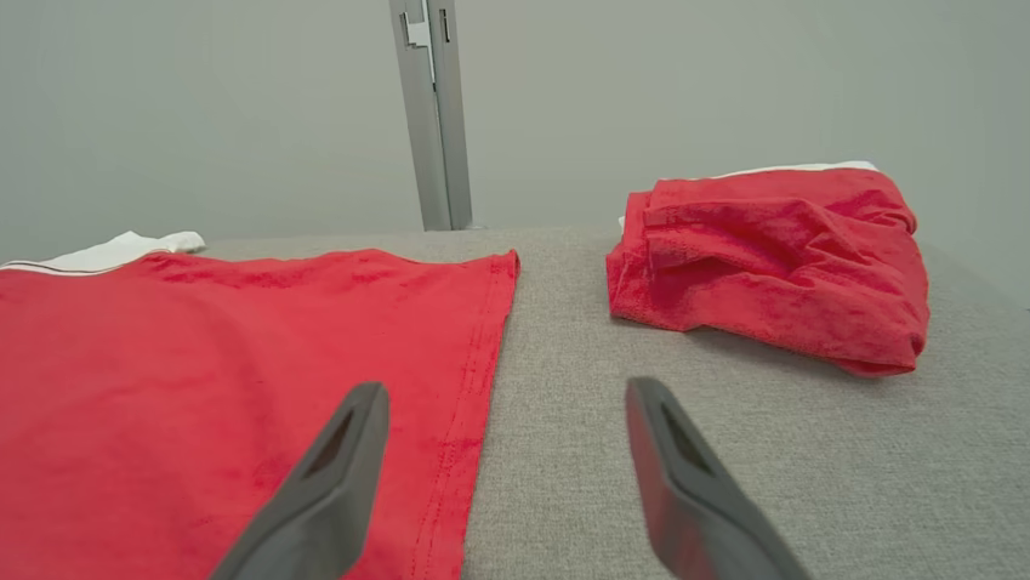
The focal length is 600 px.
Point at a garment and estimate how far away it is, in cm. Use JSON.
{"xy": [762, 252], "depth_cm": 31.0}
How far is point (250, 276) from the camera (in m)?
0.407
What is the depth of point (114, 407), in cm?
29.7
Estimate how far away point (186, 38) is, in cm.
69.6
